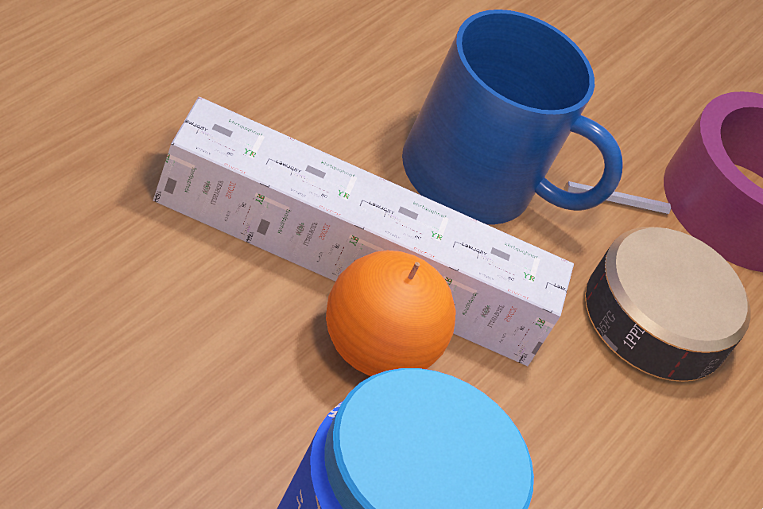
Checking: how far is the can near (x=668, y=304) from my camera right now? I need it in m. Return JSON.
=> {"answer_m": 0.816}
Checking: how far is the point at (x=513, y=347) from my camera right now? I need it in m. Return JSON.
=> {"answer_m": 0.797}
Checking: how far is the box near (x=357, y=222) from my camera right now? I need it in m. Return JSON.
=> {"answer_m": 0.769}
